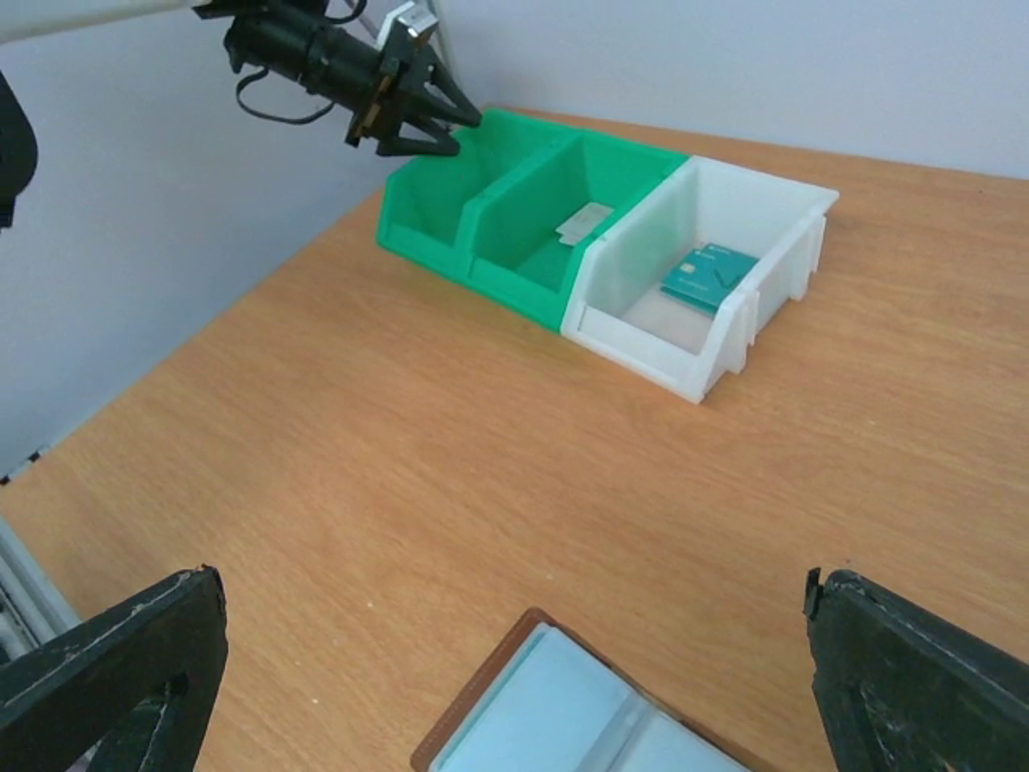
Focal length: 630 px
If you stood in front of the camera looking at it, would the teal credit card near <701, 280> be on your right?
no

In the picture, is moving to the white plastic bin near <762, 216> from the centre a move away from or towards the right edge?
towards

